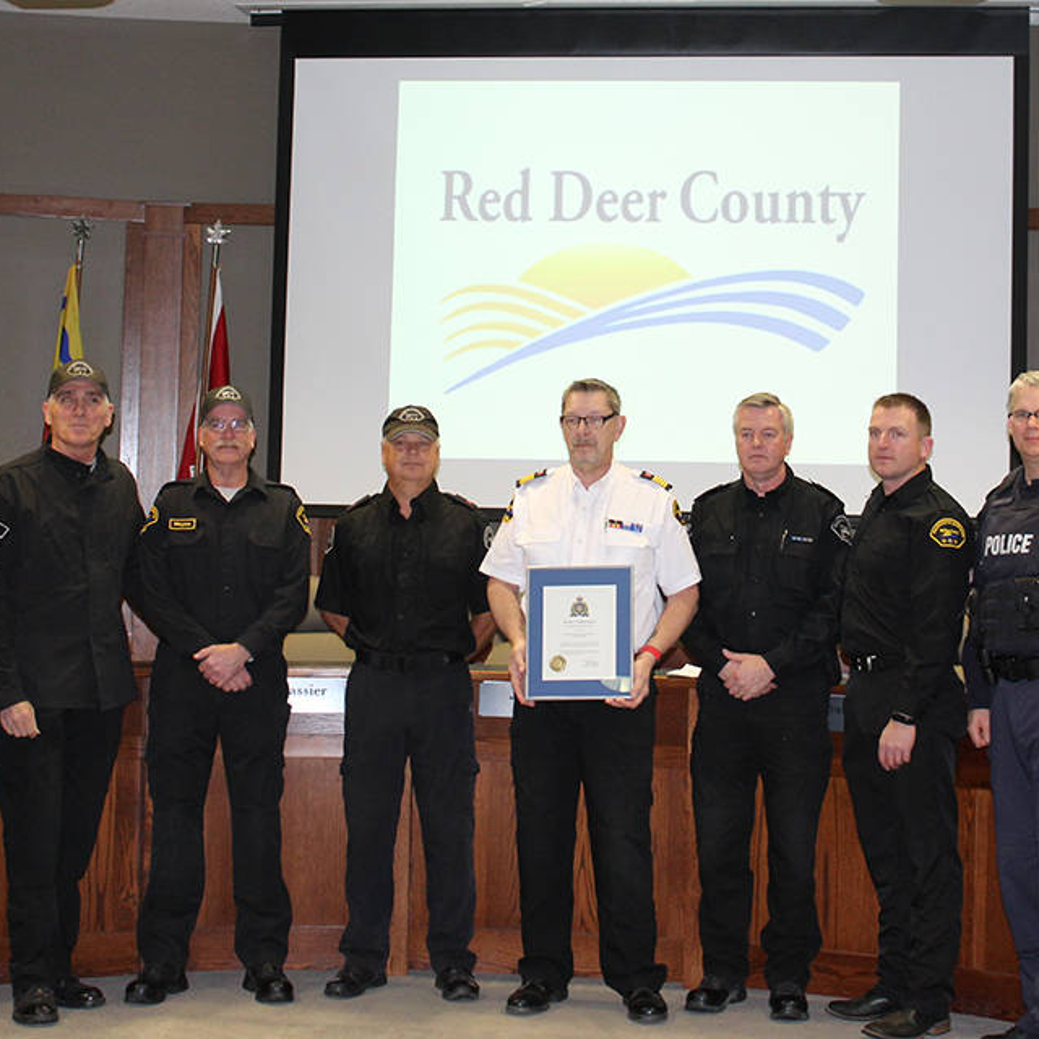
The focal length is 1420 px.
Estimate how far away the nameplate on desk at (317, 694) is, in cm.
468.0
